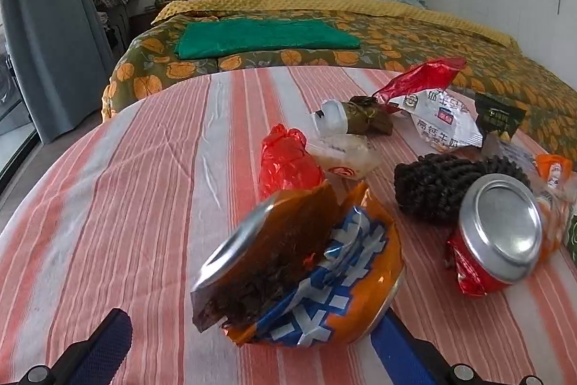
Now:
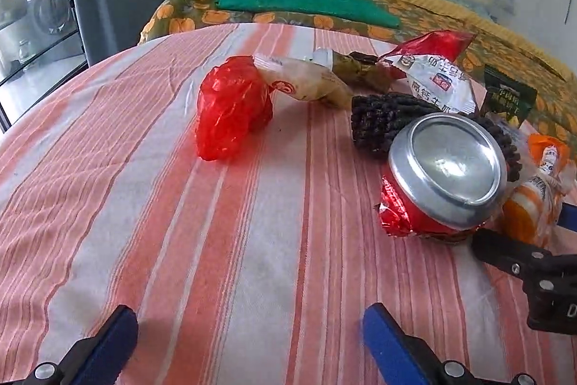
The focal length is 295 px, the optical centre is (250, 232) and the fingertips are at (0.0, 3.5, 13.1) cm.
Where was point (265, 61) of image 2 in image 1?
[320, 147]
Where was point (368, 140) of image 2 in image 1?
[421, 210]
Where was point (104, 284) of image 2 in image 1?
out of view
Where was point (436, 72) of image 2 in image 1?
[438, 107]
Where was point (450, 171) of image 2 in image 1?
[507, 236]
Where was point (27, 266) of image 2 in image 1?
out of view
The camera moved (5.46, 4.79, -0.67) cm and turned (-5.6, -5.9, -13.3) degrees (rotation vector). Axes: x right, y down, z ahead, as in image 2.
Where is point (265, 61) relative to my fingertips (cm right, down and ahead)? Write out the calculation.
In image 1: (320, 147)
Lens distortion: large, but it has little effect on this depth
Corrected for the turn = (320, 147) rotated by (5.6, 5.9, 13.3) degrees = (378, 135)
Parallax in x = 378 − 265 = 113 px
Pixels from centre = 378 − 250 = 128 px
Depth = (focal length × move right − pixels from centre × move ahead) / parallax = (295 × 5.46 − 128 × (-0.67)) / 113 = (1610.7 − (-85.76)) / 113 = 1696.46 / 113 = 15.0 cm
Right of the camera ≈ 0.9 cm
Down from the camera ≈ -9.9 cm
From the fingertips = (right, down, depth) − fingertips = (0.9, -9.9, 15.0) − (0.0, 3.5, 13.1) = (0.9, -13.4, 1.9) cm
Between the fingers? no
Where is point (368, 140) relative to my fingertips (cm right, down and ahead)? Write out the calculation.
In image 1: (421, 210)
Lens distortion: too large to triangulate
Depth ≈ 15.0 cm
Right of the camera ≈ 6.6 cm
Down from the camera ≈ -5.1 cm
From the fingertips = (right, down, depth) − fingertips = (6.6, -5.1, 15.0) − (0.0, 3.5, 13.1) = (6.6, -8.6, 1.9) cm
Between the fingers? no
